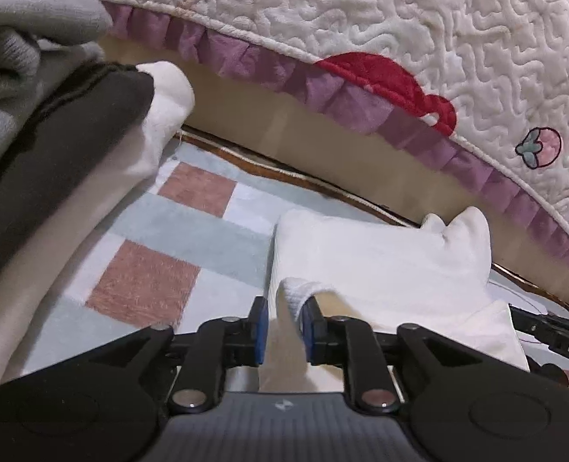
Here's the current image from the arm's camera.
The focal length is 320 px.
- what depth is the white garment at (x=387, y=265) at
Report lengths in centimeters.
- 29.9 cm
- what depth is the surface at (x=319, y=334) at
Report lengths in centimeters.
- 10.0 cm
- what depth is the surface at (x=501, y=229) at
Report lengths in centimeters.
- 41.8 cm
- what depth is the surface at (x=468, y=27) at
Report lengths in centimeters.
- 26.1 cm
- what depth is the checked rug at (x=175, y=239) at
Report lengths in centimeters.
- 26.8 cm
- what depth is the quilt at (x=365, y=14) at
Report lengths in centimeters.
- 27.8 cm
